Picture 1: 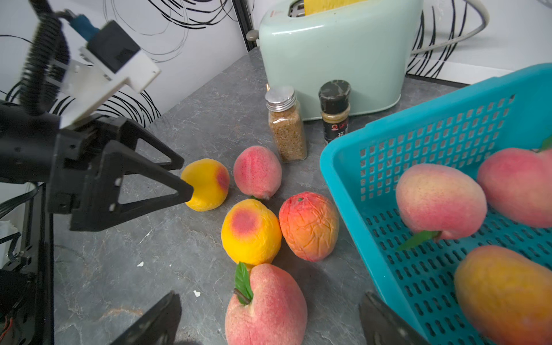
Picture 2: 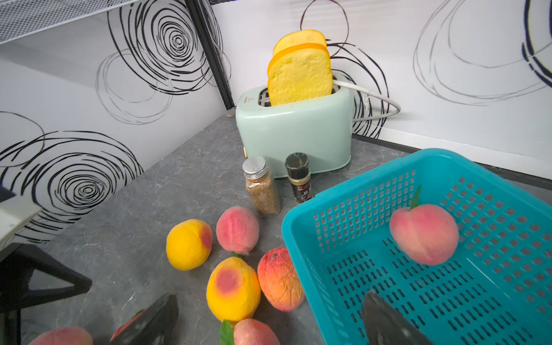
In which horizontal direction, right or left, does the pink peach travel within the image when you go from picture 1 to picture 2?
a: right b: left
b

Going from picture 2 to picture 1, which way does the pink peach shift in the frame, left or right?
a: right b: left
a

